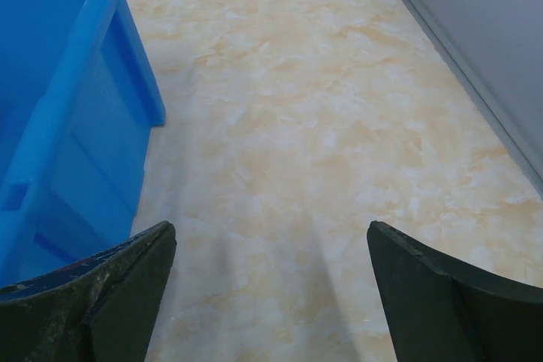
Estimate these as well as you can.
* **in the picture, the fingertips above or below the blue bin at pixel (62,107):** below
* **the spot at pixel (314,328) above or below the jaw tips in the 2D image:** below
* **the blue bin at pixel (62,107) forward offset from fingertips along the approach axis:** 0.028 meters
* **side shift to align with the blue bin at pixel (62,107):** 0.085 meters left
